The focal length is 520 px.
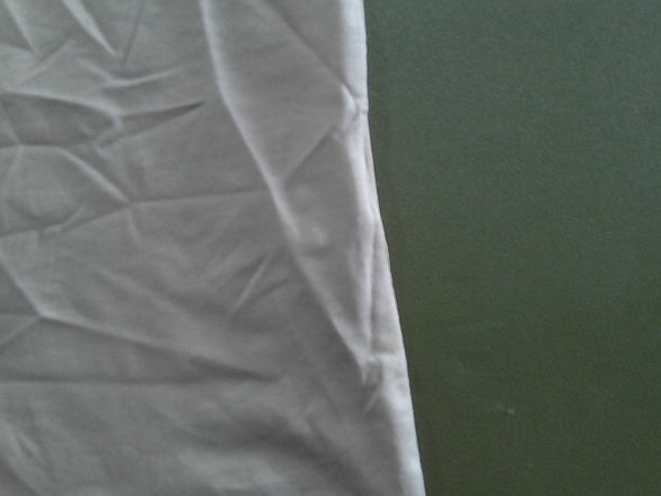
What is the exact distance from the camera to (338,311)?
14.7cm

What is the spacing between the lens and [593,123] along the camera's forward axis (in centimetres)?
14.7

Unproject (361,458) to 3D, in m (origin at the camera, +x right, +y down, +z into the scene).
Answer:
(0.009, 0.058, 0.145)

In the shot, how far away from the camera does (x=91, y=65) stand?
0.154m

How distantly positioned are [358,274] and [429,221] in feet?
0.082

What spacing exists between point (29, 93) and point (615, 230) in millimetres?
174

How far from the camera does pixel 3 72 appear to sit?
155mm

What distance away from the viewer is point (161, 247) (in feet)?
0.494

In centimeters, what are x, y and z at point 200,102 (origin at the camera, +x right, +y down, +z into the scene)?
(-3.8, -4.3, 15.2)

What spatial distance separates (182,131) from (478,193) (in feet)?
0.286

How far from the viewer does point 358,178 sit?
149 millimetres

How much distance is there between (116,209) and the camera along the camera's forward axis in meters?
0.152

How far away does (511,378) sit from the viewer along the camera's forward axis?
0.474ft

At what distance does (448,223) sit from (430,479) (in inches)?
2.80

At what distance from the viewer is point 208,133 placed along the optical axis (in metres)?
0.152

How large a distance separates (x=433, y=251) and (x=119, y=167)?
9.5 cm

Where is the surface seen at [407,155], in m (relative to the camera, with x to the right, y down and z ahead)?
(0.022, -0.027, 0.149)

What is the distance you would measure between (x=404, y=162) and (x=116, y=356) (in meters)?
0.100
